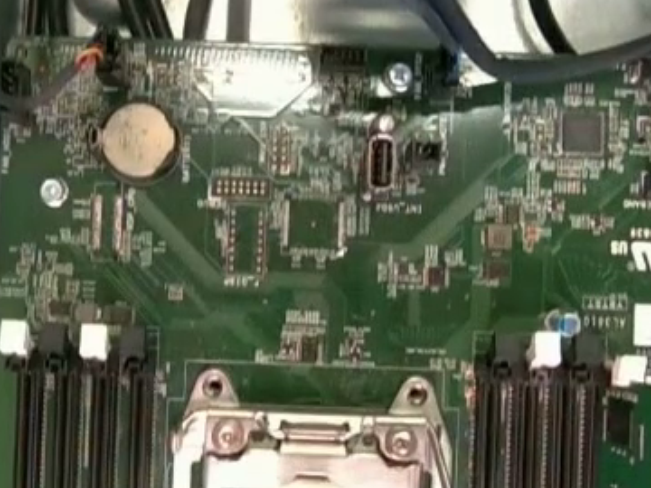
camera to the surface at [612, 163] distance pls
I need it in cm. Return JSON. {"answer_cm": 20.7}
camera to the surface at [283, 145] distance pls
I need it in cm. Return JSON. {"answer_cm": 20.1}
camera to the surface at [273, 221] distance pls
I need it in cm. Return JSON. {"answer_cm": 19.9}
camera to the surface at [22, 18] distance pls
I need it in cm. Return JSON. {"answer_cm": 21.0}
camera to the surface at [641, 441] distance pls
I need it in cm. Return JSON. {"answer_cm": 17.4}
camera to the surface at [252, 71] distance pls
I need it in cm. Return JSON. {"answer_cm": 20.2}
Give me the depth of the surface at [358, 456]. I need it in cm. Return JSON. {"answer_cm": 18.8}
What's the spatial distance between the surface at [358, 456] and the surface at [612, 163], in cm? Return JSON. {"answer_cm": 10.7}
